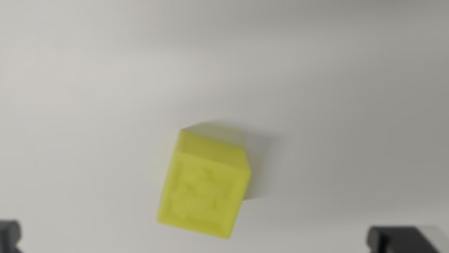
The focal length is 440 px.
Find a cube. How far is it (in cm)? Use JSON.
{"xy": [209, 173], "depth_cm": 29.9}
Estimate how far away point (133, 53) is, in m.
0.33
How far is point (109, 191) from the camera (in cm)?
35.9
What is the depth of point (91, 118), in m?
0.34
